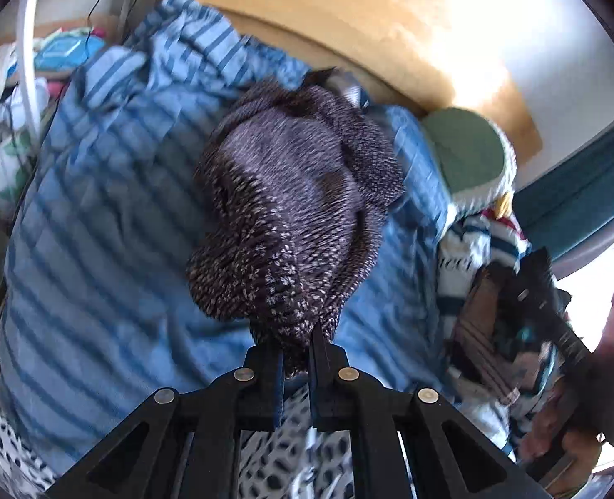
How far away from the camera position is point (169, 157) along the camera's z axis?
26.6cm

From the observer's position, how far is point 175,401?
0.06 m

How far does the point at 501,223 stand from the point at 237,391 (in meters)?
0.72

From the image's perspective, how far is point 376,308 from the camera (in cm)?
37.2

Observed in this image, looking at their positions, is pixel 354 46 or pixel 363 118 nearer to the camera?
pixel 363 118

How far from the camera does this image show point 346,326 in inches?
12.86

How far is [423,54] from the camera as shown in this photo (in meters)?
0.49

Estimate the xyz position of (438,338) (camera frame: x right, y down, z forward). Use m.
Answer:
(0.262, 0.173, 0.437)

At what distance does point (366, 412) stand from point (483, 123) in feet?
2.67

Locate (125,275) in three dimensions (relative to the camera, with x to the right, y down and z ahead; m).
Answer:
(-0.168, 0.023, 0.195)

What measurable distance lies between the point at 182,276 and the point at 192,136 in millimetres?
190

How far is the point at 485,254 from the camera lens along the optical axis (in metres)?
0.52

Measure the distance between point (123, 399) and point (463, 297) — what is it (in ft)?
1.88

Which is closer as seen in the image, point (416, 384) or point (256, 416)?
point (256, 416)

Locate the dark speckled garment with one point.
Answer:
(294,206)

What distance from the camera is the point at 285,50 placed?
0.48 m

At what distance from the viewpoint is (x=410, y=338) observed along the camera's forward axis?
1.308 ft
